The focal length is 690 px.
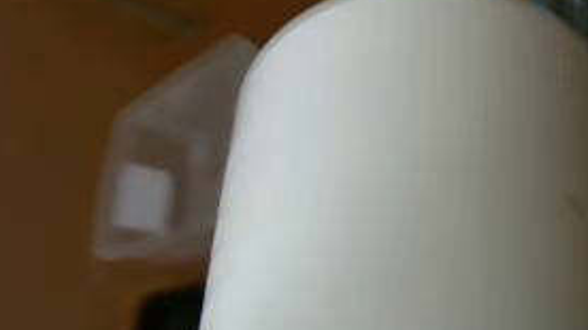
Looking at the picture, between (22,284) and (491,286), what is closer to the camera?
(491,286)

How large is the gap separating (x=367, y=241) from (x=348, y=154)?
0.013 meters

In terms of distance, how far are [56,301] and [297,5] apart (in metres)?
0.551

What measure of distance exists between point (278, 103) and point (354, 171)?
0.82 inches

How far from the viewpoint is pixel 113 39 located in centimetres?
114.2

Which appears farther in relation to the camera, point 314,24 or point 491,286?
point 314,24

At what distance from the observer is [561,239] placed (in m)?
0.080

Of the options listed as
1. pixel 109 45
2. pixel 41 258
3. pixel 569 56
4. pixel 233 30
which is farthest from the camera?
pixel 109 45

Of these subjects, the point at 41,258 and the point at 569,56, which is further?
the point at 41,258

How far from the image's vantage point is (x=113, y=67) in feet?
3.727

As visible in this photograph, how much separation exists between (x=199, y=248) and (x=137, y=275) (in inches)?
10.04

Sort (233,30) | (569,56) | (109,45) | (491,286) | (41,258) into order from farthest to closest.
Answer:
(109,45) → (41,258) → (233,30) → (569,56) → (491,286)

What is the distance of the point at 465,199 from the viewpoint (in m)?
0.080

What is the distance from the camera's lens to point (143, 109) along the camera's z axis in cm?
86.6

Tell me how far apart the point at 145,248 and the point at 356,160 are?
0.707m

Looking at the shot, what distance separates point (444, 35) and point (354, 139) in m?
0.020

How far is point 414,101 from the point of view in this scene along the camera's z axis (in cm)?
8.9

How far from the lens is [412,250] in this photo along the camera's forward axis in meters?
0.078

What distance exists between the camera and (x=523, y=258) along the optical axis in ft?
0.254

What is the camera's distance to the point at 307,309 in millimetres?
79

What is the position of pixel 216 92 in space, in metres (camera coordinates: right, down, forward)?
(-0.080, -0.078, 0.783)

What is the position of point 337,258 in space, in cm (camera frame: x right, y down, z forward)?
(0.5, 1.1, 8.1)

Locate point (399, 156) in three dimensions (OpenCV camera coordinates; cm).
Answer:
(1.3, -0.1, 8.5)
